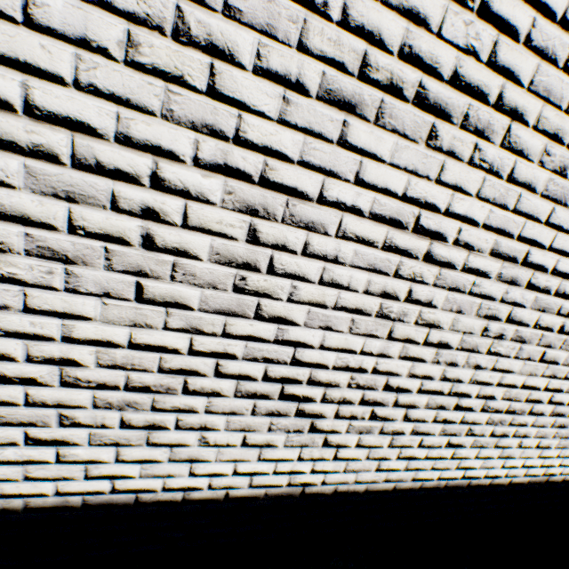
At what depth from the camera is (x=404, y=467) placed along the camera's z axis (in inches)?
82.4

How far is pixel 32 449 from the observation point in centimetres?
133

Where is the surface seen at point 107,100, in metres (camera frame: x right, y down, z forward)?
(-0.58, -0.60, 0.92)

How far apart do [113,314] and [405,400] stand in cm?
173

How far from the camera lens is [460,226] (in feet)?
4.65

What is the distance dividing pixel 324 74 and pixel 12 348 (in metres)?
1.61

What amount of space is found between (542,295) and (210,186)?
203 centimetres

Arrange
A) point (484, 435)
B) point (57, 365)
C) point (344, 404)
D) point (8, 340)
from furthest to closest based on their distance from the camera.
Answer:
point (484, 435)
point (344, 404)
point (57, 365)
point (8, 340)

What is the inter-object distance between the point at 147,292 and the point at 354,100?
112 cm

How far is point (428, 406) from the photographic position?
1.89m

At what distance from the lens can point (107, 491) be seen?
153cm

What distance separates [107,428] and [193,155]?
1.33 metres

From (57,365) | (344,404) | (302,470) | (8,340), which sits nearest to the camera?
(8,340)

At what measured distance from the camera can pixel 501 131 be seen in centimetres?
128

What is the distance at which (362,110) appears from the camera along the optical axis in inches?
43.8

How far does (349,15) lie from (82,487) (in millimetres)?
2422

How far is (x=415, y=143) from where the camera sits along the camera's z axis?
3.97 feet

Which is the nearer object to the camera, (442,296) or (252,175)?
(252,175)

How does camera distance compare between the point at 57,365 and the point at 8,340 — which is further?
the point at 57,365

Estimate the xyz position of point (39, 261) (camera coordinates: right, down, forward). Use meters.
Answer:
(-0.90, -0.08, 1.05)

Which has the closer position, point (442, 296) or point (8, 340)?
point (8, 340)

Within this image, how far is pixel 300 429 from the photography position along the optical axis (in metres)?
1.70

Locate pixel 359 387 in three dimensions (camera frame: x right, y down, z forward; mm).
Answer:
(443, 605, 1676)
